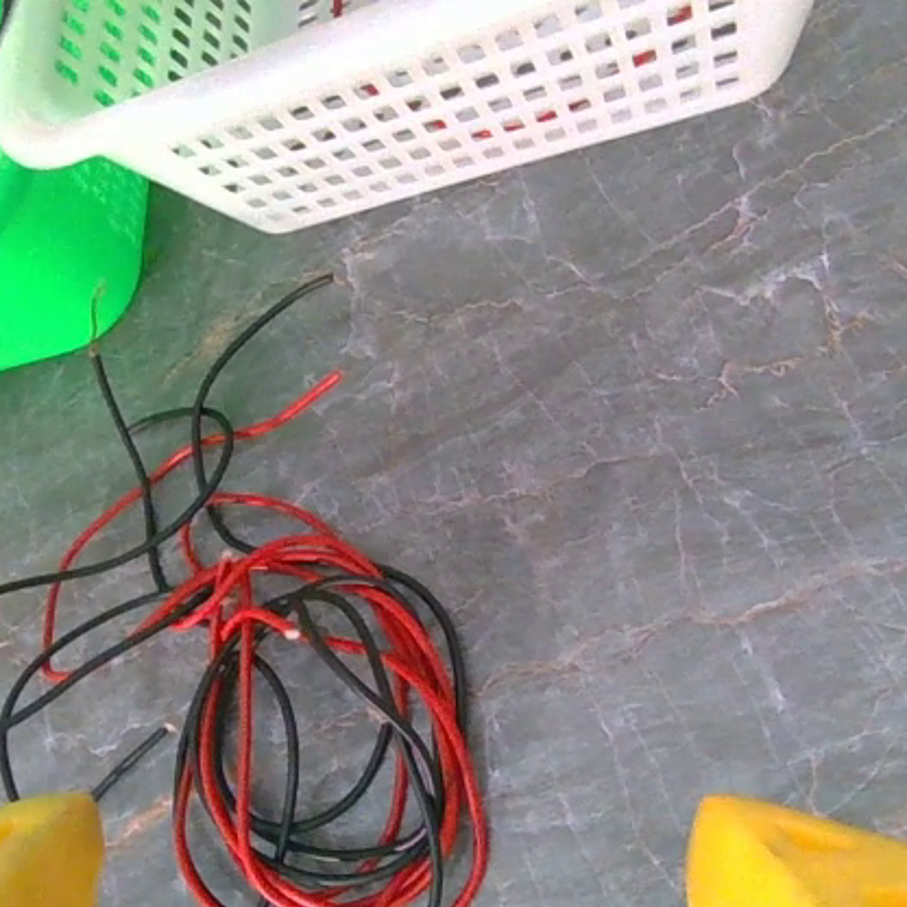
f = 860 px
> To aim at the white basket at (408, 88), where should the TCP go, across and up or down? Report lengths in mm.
Just 3 mm to the right and 76 mm up.
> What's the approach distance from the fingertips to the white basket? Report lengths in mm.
Approx. 193 mm.
